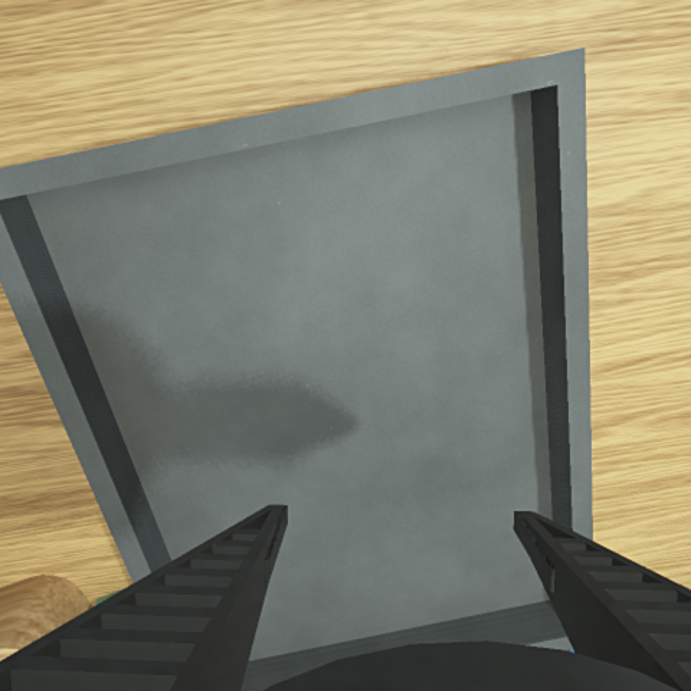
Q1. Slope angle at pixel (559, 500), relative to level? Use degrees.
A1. around 90°

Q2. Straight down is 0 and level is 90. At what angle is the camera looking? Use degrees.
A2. around 23°

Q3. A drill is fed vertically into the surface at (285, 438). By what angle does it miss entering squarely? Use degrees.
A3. around 0°

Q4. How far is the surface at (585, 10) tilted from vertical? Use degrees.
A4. around 90°

